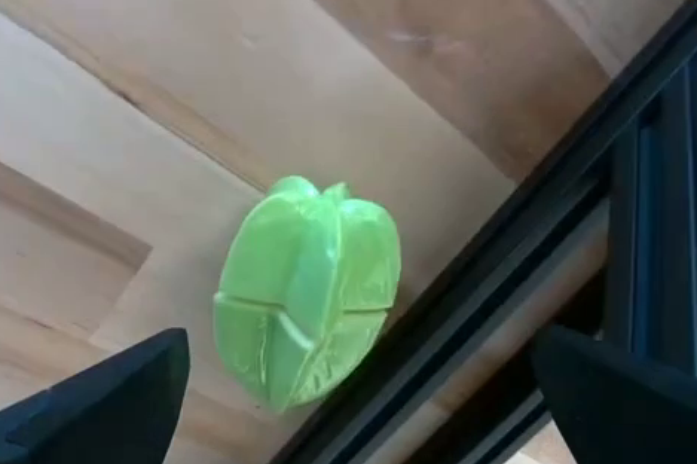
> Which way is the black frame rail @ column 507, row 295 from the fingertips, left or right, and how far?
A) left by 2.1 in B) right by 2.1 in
B
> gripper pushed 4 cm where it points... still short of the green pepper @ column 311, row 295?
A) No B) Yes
A
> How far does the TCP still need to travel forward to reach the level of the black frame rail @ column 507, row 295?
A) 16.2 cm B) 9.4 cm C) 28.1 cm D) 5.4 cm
D
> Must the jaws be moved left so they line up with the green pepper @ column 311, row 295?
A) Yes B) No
A
